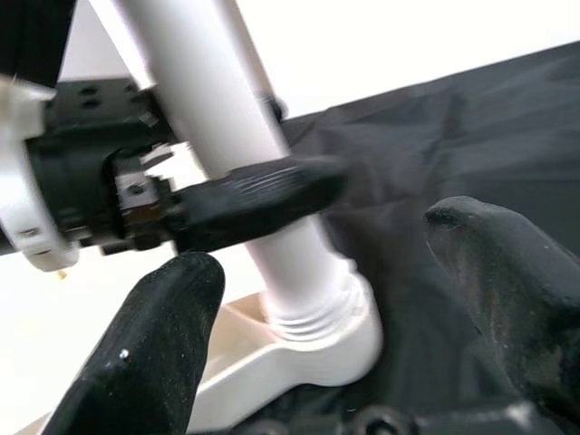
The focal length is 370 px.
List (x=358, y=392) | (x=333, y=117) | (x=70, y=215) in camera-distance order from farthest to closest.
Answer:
1. (x=333, y=117)
2. (x=358, y=392)
3. (x=70, y=215)

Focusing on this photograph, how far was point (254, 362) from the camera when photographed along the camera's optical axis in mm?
216

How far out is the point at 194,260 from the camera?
9.1cm

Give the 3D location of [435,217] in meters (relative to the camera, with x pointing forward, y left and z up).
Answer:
(0.100, -0.040, -0.001)

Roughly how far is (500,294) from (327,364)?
0.553 feet

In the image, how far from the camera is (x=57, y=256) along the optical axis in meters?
0.132

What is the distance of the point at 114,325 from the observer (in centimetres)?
6.7

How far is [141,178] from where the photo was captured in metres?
0.131

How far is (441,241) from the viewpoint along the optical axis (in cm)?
9.6

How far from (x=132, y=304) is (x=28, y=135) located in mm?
85

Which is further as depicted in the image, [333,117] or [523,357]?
[333,117]

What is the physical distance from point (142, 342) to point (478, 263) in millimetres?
69

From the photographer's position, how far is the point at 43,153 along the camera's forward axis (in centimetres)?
12.1

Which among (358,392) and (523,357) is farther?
(358,392)

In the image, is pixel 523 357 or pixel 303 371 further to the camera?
pixel 303 371

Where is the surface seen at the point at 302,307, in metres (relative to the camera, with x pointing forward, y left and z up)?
(0.223, -0.007, -0.057)

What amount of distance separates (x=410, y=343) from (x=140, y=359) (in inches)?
8.12

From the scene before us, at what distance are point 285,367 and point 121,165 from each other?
0.155m

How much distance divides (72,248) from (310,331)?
139 millimetres

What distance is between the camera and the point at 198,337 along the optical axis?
3.33 inches

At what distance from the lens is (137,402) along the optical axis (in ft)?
0.201

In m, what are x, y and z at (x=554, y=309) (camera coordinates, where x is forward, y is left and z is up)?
(0.059, -0.042, -0.015)

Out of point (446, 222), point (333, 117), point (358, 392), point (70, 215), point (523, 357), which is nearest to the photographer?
point (523, 357)
